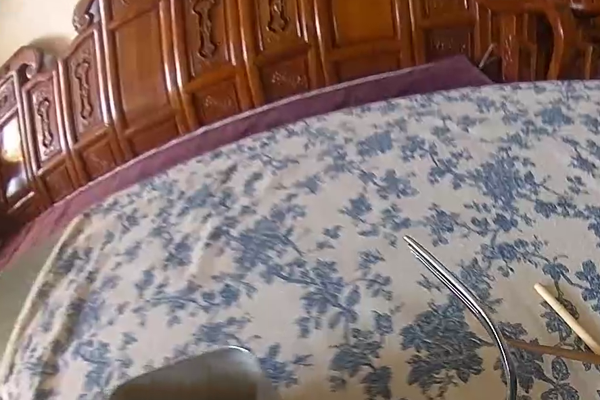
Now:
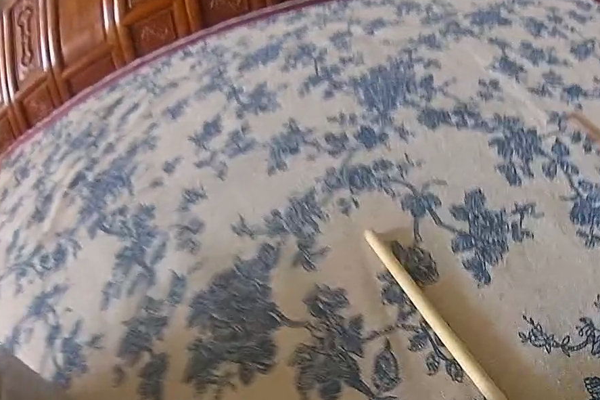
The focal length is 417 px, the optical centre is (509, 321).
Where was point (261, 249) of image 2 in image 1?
[450, 298]
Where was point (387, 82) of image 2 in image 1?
[499, 177]
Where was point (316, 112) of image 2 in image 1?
[452, 199]
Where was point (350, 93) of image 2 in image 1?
[473, 185]
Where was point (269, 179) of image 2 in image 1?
[436, 249]
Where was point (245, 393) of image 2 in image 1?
[464, 387]
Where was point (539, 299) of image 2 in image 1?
out of view
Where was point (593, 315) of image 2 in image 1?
out of view
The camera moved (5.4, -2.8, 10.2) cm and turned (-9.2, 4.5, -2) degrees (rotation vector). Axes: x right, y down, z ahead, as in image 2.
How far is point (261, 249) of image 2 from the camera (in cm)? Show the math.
In image 1: (450, 298)
Lens distortion: too large to triangulate
Estimated depth ≈ 16.6 cm
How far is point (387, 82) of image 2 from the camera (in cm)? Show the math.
In image 1: (499, 177)
Lens distortion: too large to triangulate
Estimated depth ≈ 25.3 cm
